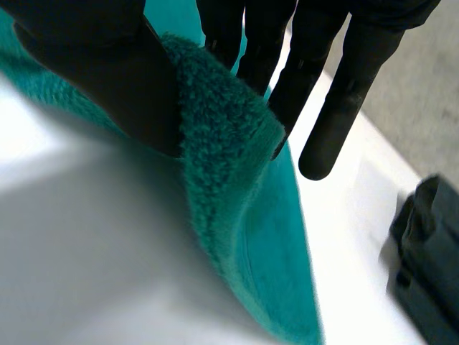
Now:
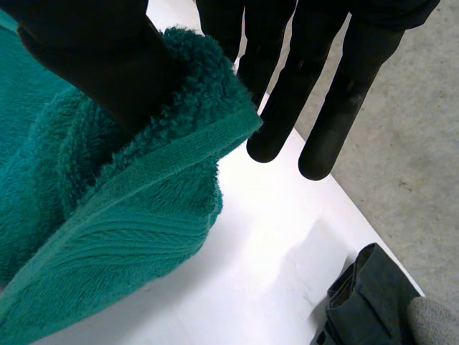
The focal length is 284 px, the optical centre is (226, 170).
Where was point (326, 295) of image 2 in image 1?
[389, 233]
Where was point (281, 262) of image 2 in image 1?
[340, 200]
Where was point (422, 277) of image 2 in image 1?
out of view
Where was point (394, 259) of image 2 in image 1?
hidden
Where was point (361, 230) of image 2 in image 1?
[402, 168]
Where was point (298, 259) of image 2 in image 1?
[355, 196]
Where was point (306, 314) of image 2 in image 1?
[376, 253]
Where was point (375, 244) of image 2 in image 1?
[438, 176]
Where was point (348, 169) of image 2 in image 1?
[381, 104]
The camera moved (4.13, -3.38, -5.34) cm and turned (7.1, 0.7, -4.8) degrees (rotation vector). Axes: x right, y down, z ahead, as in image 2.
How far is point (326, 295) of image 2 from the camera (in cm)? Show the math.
Same point in image 1: (389, 233)
Lens distortion: small
Corrected for the turn = (389, 233) rotated by (-7.1, -0.7, 4.8) degrees = (383, 285)
Disparity in x = 383 - 326 = 57 px
Pixels from centre = 383 - 226 = 157 px
Depth = (focal length * move right - pixels from centre * move ahead) / disparity = (284 * 4.13 - 157 * (-5.34)) / 57 = (1172.92 - (-838.38)) / 57 = 2011.3 / 57 = 35.3 cm
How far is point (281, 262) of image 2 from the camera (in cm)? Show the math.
Same point in image 1: (340, 200)
Lens distortion: small
Corrected for the turn = (340, 200) rotated by (-7.1, -0.7, 4.8) degrees = (334, 246)
Disparity in x = 334 - 281 = 53 px
Pixels from centre = 334 - 226 = 108 px
Depth = (focal length * move right - pixels from centre * move ahead) / disparity = (284 * 4.13 - 108 * (-5.34)) / 53 = (1172.92 - (-576.72)) / 53 = 1749.64 / 53 = 33.0 cm
